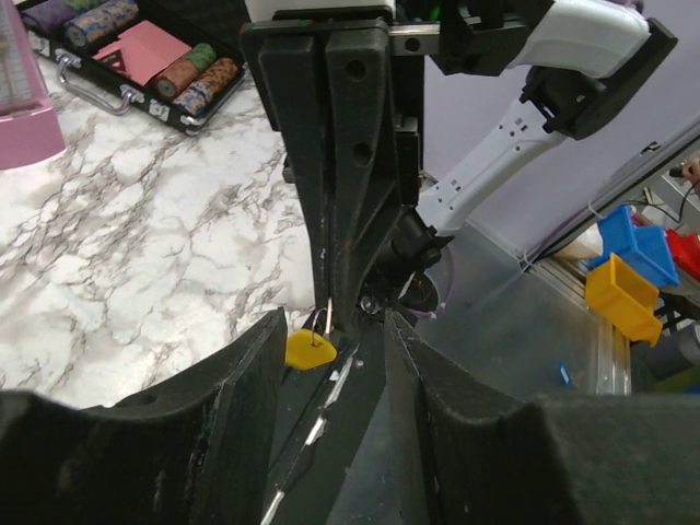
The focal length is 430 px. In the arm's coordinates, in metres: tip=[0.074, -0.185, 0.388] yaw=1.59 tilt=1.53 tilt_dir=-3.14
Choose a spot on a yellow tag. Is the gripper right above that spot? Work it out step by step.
Yellow tag: at (307, 352)
Where the gripper would land: (179, 496)
Gap right in the picture ~ 0.008 m
Gap up in the picture ~ 0.013 m
Picture right, in the arm's axes = (cos(yaw), sin(yaw)) = (cos(1.59), sin(1.59)) = (-0.019, 1.000)
Picture up, in the arm's axes = (-sin(yaw), cos(yaw)) = (-1.000, -0.019)
Move = gap right * picture right + gap up * picture up = 0.008 * (-0.019, 1.000) + 0.013 * (-1.000, -0.019) = (-0.013, 0.008) m
New position = tip + move = (0.074, -0.185) + (-0.013, 0.008) = (0.061, -0.177) m
Length of the move = sqrt((-0.013)**2 + 0.008**2) = 0.015 m
Lined up (within 0.02 m)? 0.015 < 0.02, so yes
